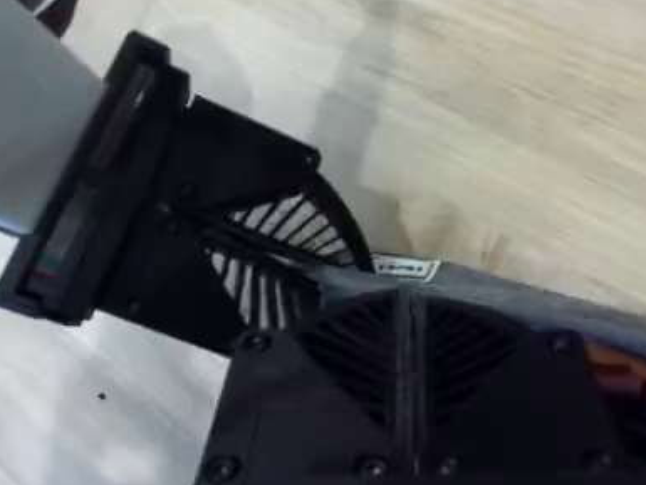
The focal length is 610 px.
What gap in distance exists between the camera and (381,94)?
352 mm

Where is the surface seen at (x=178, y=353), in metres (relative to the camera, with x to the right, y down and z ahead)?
(-0.082, 0.064, 0.369)

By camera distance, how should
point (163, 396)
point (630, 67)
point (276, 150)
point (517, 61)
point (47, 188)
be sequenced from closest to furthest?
point (47, 188)
point (276, 150)
point (630, 67)
point (517, 61)
point (163, 396)

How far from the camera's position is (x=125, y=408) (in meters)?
0.376

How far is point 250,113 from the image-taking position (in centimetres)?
38.2

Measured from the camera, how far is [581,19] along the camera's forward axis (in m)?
0.317

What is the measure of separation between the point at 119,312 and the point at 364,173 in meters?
0.172

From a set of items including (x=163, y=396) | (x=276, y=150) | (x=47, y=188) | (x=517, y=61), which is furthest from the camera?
(x=163, y=396)

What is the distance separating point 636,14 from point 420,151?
0.135 m

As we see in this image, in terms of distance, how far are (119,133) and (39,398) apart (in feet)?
0.809

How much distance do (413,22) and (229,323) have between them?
223 millimetres

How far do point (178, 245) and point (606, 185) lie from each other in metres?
0.209

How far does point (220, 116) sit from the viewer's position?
23.4 cm

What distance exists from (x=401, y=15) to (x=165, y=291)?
228 millimetres

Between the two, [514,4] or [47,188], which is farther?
[514,4]

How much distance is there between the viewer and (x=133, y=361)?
379 millimetres

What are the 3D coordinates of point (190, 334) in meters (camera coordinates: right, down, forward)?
(-0.044, 0.031, 0.216)

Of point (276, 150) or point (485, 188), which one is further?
point (485, 188)

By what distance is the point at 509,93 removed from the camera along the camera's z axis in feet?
1.064

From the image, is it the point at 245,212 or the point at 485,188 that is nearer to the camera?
the point at 245,212

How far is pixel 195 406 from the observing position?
0.359m

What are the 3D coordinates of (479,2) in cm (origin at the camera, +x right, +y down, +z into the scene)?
(8.8, -13.6, 34.1)

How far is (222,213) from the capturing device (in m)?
0.230
